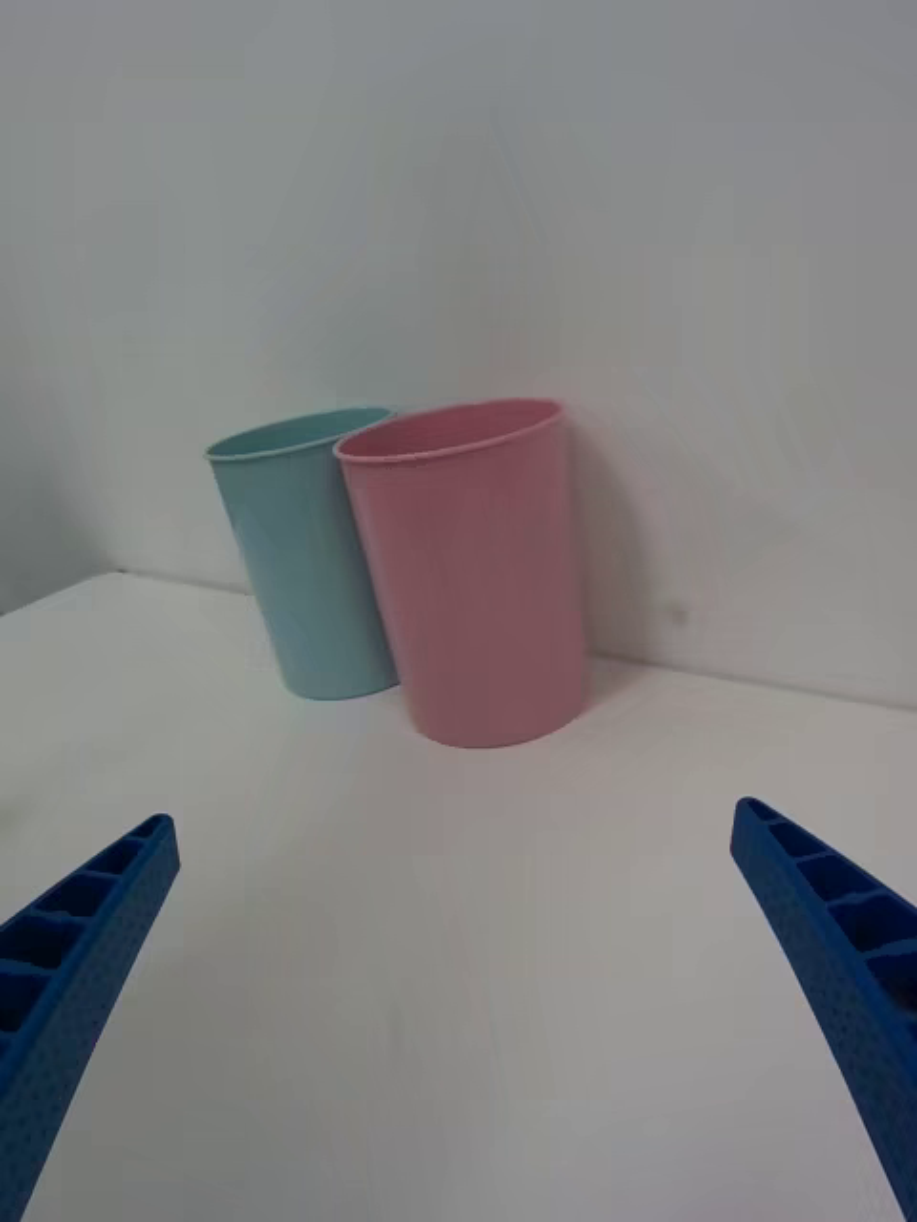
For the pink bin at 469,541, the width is 14.3 cm.
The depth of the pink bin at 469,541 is 48.1 cm.
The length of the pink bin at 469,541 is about 26.9 cm.
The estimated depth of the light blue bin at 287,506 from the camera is 57.5 cm.
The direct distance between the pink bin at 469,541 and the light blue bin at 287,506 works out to 16.9 cm.
